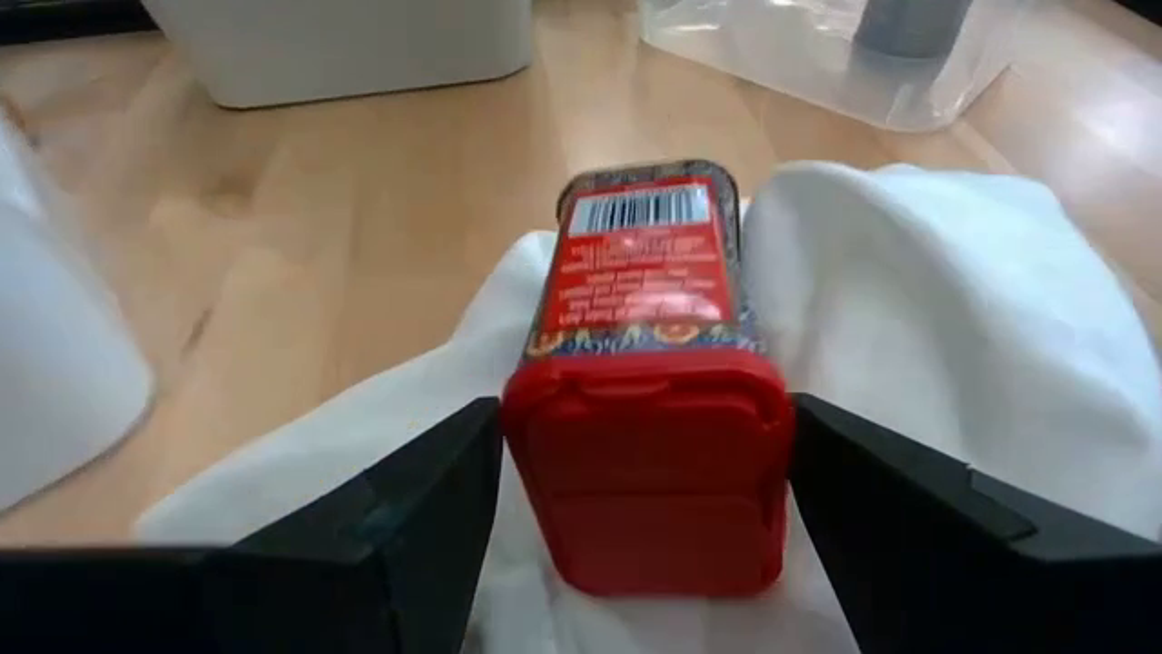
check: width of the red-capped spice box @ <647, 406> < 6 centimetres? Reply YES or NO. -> YES.
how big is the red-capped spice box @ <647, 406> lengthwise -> 9.6 centimetres.
